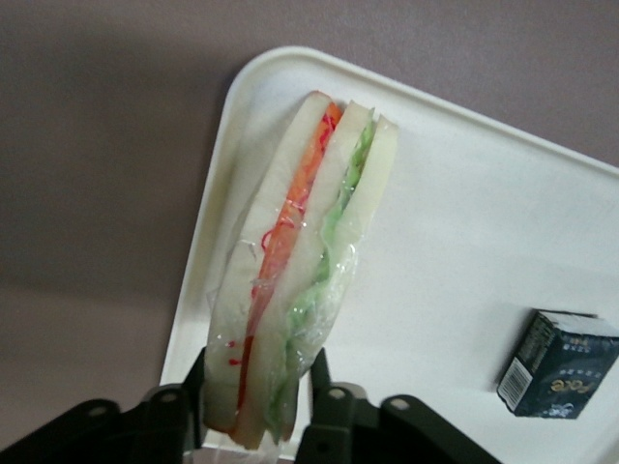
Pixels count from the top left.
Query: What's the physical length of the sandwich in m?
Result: Roughly 0.135 metres
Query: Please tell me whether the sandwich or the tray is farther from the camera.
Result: The tray
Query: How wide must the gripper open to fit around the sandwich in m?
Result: Roughly 0.042 metres
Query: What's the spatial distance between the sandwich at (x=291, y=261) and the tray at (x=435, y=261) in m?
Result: Roughly 0.132 metres
